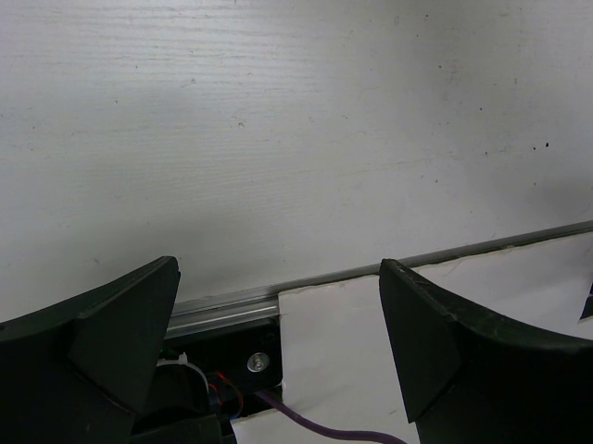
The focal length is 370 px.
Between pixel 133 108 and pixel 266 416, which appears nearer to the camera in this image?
pixel 133 108

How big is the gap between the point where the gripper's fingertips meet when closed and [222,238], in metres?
0.138

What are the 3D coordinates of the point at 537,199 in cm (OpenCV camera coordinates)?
(26.2, -2.8, 38.0)

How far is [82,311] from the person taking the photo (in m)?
0.088

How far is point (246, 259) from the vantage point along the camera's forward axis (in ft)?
0.954

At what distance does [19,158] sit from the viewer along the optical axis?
0.220 metres

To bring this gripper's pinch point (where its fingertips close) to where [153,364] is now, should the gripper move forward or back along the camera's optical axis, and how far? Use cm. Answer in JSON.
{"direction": "back", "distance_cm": 2.4}

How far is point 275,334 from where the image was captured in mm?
321

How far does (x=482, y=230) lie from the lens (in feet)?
1.205

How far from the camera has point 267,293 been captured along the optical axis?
0.308 m

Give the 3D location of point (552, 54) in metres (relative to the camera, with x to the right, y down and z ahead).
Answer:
(0.239, -0.156, 0.326)

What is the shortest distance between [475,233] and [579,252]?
16.6cm

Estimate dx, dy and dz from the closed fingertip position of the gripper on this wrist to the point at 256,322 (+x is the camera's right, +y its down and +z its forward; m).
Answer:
(-0.023, 0.066, 0.163)

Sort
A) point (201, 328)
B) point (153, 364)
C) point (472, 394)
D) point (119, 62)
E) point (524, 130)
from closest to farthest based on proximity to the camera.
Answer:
point (472, 394)
point (153, 364)
point (119, 62)
point (201, 328)
point (524, 130)

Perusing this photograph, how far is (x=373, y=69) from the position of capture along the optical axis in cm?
27.6

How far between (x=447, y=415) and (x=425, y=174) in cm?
26.8

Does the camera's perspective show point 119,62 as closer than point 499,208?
Yes

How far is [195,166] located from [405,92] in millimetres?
176

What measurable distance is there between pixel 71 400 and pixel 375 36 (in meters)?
0.284

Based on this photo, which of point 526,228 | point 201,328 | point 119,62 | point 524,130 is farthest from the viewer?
point 526,228

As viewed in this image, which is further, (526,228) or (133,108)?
(526,228)

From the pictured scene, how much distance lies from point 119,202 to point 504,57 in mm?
334

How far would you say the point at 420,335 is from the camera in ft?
0.337

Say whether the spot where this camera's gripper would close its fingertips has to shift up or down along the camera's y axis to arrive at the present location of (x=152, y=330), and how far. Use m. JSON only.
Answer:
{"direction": "down", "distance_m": 0.020}

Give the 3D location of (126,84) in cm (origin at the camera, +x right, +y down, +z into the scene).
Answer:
(-10.2, -8.9, 22.6)

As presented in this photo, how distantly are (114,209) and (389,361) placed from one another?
0.984ft

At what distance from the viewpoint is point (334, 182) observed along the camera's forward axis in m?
0.295
